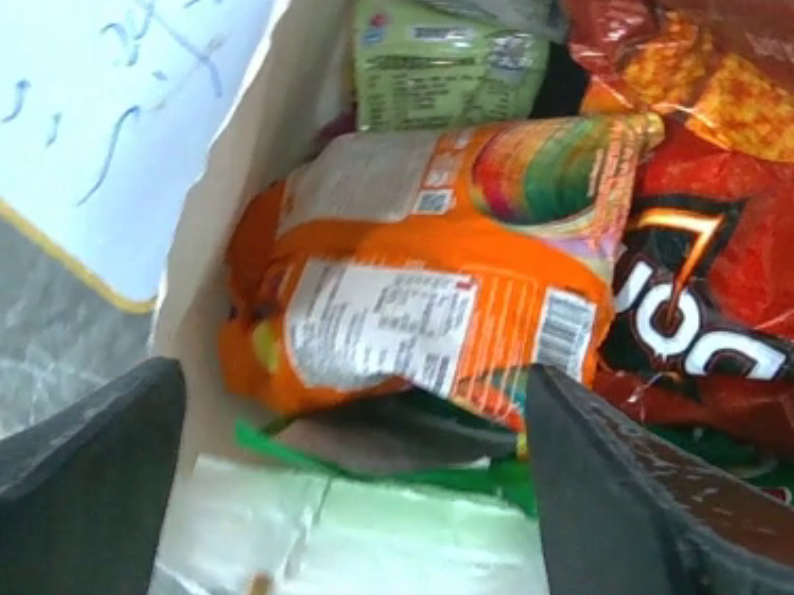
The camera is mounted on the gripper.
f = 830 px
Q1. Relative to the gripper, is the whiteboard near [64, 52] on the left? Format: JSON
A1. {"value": true}

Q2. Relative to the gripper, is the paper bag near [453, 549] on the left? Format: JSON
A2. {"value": false}

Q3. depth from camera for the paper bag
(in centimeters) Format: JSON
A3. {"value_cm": 24.0}

